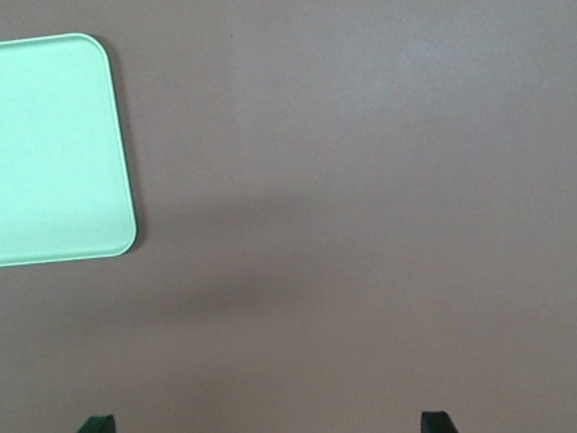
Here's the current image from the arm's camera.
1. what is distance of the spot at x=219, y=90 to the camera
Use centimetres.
approx. 61 cm
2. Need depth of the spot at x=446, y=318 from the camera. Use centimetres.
approx. 64 cm
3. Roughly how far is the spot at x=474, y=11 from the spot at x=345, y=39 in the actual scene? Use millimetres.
approx. 148 mm
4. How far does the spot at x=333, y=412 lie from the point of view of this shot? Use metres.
approx. 0.68 m
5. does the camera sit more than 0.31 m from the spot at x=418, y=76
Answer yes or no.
yes
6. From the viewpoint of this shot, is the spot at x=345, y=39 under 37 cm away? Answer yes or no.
no
